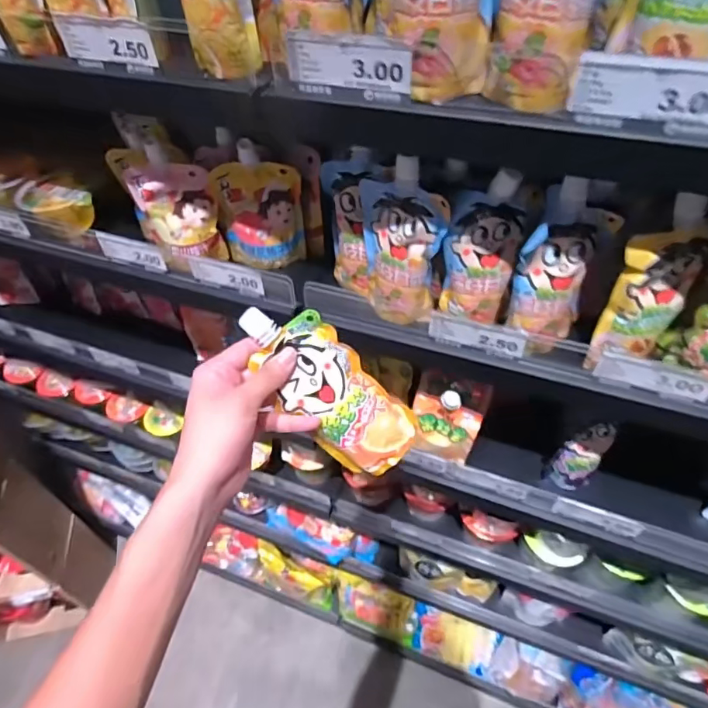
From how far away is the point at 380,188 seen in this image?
1.426 feet

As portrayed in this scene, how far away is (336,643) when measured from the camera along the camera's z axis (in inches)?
61.04

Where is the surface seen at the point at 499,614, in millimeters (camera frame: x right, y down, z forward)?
(326, 582, 1108)

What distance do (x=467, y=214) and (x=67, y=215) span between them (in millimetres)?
496

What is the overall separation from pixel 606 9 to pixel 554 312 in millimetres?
220

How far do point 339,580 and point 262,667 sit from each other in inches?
16.93

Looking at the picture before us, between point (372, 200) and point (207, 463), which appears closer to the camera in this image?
point (207, 463)

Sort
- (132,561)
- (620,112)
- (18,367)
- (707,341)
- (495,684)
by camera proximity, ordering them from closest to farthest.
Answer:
1. (620,112)
2. (132,561)
3. (707,341)
4. (18,367)
5. (495,684)

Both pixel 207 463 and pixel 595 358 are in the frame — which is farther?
pixel 595 358

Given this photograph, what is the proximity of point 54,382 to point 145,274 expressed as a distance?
0.623m

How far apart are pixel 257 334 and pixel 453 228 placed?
0.631 feet

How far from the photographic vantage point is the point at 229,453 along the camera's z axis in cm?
35.2

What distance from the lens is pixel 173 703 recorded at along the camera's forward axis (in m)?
1.404

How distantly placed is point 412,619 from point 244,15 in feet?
4.602

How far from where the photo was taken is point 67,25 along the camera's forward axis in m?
0.402

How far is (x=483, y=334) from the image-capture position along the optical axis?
478 millimetres

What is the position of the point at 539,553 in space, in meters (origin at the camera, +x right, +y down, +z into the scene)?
(0.300, 0.323, 0.805)

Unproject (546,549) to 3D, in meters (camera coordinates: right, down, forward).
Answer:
(0.308, 0.313, 0.796)

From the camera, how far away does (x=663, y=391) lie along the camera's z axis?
17.72 inches

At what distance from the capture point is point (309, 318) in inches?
15.12

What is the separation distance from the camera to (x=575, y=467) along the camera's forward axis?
0.635 meters

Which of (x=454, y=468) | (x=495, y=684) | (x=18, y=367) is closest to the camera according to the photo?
(x=454, y=468)

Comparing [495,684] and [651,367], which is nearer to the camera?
[651,367]
